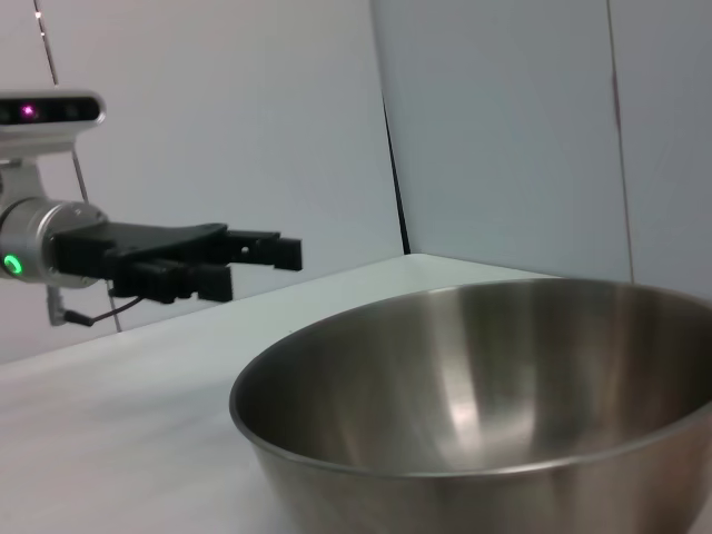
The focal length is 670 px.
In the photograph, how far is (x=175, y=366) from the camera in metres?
0.650

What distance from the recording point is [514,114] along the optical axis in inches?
28.85

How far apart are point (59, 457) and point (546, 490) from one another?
15.73 inches

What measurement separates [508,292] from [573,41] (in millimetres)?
345

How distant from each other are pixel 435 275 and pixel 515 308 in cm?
44.6

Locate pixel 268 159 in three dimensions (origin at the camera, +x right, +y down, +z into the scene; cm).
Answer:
(-12.3, -14.1, 87.4)

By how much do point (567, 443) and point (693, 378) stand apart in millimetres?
83

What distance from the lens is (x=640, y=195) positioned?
2.047 ft

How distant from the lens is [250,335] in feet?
2.339

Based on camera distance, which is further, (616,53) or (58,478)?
(616,53)

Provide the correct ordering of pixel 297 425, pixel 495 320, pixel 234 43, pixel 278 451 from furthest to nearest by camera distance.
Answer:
pixel 234 43 > pixel 495 320 > pixel 297 425 > pixel 278 451

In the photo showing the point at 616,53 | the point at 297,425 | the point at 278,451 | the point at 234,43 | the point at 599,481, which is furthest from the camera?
the point at 234,43

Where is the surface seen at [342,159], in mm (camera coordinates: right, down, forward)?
(-29, -150, 923)

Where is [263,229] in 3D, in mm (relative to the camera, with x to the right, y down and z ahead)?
(-132, -51, 884)

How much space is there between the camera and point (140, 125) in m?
0.796

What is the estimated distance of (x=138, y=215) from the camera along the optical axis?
0.811 meters

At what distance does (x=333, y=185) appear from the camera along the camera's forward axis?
92.3 centimetres

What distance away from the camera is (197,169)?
0.834 meters

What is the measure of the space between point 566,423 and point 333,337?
0.137 m

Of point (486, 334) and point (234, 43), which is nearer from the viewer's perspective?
point (486, 334)

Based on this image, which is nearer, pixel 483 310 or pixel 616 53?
pixel 483 310

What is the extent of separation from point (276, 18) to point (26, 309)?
0.460 m

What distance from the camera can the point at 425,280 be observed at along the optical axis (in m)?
0.828
